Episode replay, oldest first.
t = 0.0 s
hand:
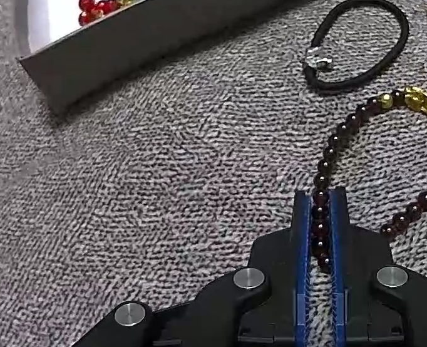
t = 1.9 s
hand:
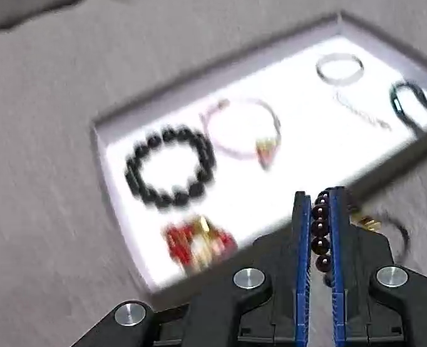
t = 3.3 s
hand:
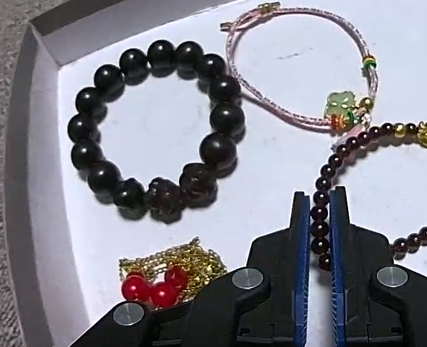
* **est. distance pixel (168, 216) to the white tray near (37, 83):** 9.5 centimeters
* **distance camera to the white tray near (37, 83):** 17.5 centimeters
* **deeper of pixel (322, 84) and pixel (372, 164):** pixel (322, 84)
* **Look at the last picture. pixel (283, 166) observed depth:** 14.9 centimeters
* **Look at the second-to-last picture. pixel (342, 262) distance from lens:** 8.6 centimeters
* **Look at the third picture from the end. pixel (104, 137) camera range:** 15.8 centimeters
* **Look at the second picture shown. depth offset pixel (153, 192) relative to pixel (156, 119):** -6.4 centimeters
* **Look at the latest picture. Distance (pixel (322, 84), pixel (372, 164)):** 4.5 centimeters
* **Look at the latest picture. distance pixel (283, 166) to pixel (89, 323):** 9.9 centimeters
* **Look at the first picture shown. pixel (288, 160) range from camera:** 13.6 centimeters
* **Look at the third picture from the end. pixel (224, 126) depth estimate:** 14.8 centimeters
